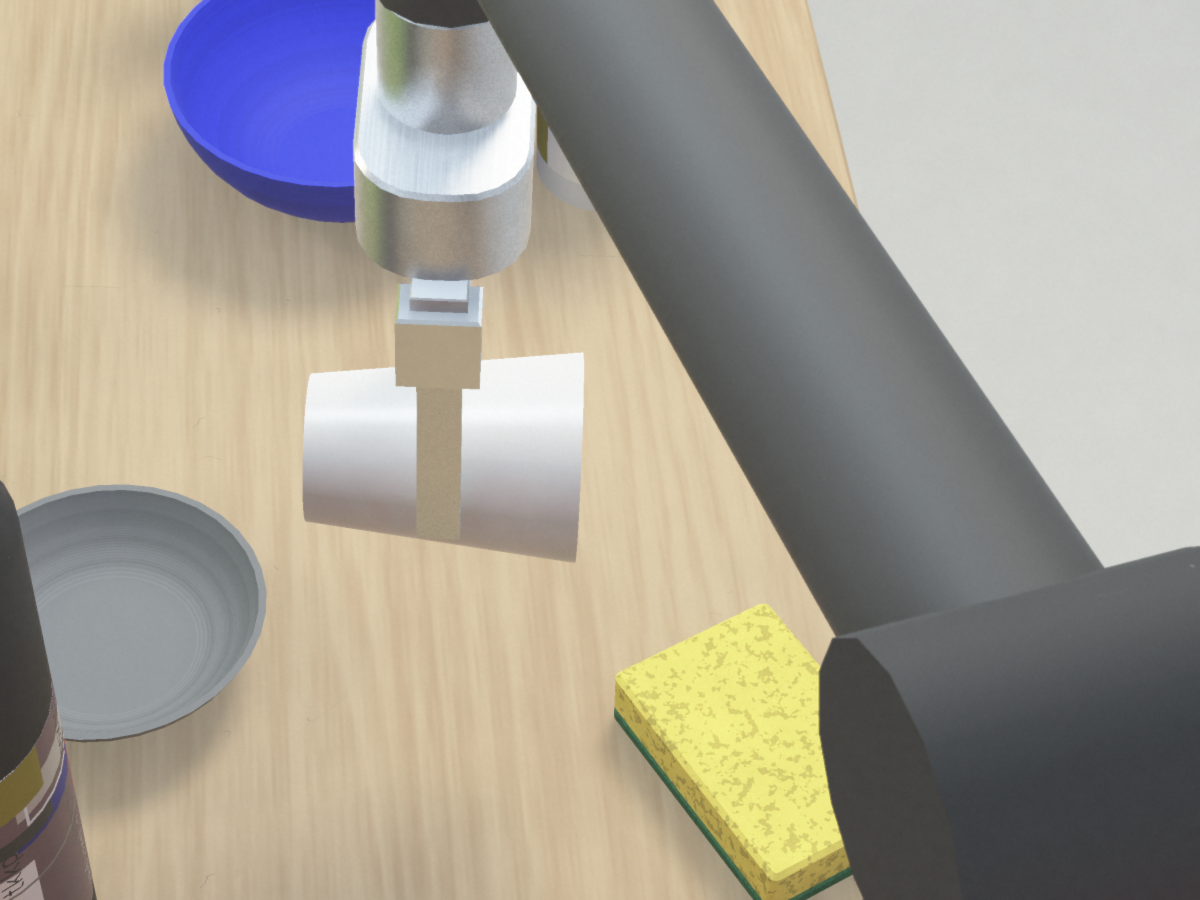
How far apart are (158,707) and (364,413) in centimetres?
18.7

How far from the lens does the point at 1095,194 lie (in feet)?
7.534

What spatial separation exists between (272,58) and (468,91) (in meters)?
0.505

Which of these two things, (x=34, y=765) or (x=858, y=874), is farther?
(x=34, y=765)

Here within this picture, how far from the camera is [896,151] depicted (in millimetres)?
2326

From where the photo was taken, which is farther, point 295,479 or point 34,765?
point 295,479

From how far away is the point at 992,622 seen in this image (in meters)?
0.452

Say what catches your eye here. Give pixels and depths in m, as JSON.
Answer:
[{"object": "bowl", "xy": [139, 605], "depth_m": 1.098}]

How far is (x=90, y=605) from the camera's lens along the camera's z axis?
1097mm

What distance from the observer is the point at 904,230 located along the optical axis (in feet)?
7.421

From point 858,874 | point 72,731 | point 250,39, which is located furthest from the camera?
point 250,39

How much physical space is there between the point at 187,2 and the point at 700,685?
494mm

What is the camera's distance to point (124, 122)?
1.293m

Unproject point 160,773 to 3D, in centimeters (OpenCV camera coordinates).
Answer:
(-16.7, 12.3, 104.9)

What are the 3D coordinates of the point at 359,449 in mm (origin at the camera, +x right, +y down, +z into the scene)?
(-82, 0, 938)

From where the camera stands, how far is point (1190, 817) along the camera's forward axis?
0.440 meters

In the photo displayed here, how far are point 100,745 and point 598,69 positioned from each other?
531 mm

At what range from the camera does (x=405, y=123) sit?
82.3cm
